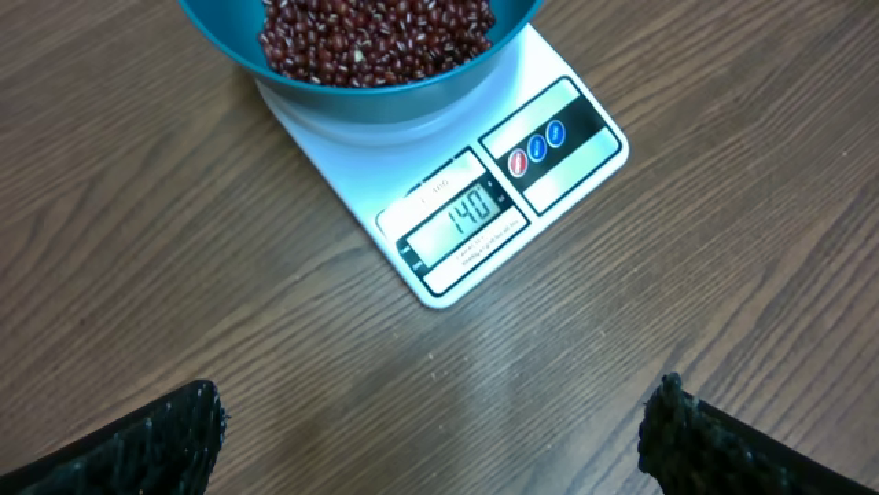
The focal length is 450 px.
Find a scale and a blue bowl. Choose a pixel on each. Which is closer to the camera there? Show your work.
Scale: at (459, 179), depth ≈ 24.7 cm
Blue bowl: at (227, 19), depth ≈ 20.4 cm
Depths: 20.4 < 24.7
Closer: blue bowl
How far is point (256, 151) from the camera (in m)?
0.269
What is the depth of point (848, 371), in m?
0.252
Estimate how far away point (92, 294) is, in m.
0.251
